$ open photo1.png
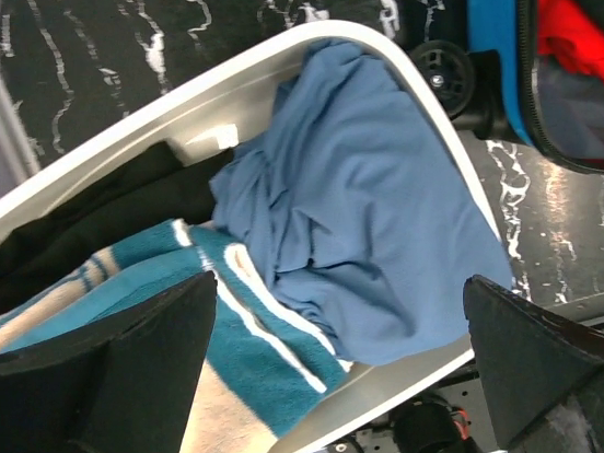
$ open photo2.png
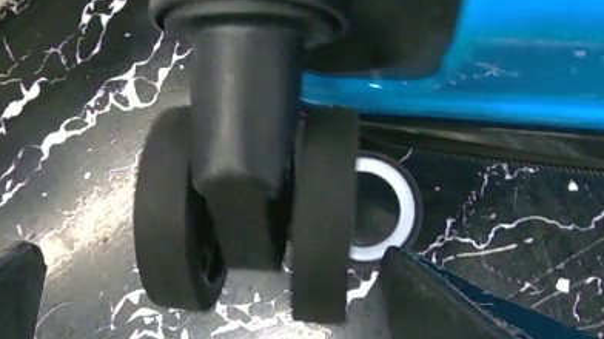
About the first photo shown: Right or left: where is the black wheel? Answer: right
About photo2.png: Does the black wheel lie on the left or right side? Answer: left
